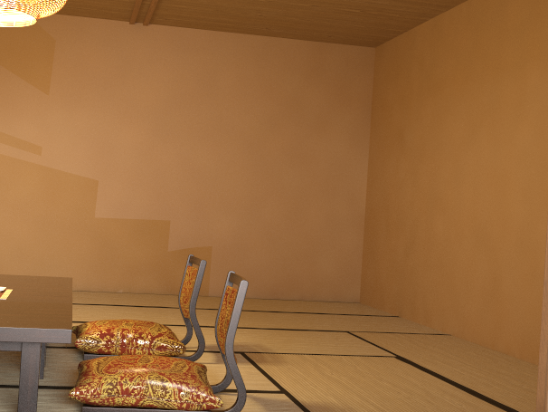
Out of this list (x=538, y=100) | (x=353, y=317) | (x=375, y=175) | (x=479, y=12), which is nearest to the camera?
(x=538, y=100)

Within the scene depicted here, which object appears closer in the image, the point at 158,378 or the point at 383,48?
the point at 158,378

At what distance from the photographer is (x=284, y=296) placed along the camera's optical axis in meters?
7.72

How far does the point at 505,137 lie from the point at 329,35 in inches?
101

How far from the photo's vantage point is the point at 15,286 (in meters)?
4.02

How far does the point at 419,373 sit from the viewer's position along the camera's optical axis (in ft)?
14.4

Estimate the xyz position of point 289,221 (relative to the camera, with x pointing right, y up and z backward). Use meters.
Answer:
(0.15, -0.15, -7.73)

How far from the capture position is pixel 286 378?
3987mm

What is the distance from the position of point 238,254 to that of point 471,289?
8.31 ft

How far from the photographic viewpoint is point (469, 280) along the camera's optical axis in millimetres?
5808

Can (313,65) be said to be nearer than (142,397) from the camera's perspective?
No

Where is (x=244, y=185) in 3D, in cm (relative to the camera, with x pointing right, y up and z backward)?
(-28, 20, -762)

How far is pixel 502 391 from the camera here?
13.3 ft

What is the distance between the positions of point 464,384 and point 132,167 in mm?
4123

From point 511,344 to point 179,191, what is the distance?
11.3 feet

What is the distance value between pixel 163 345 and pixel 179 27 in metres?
4.13

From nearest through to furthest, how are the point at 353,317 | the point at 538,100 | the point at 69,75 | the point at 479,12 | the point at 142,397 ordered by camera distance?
the point at 142,397 → the point at 538,100 → the point at 479,12 → the point at 353,317 → the point at 69,75

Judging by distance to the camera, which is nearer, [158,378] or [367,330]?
[158,378]

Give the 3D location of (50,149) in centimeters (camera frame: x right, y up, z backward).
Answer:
(-203, 51, -718)

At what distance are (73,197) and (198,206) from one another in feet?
3.79

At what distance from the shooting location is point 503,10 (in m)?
5.60

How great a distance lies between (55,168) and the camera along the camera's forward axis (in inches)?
283

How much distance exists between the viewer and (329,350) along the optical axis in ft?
16.1
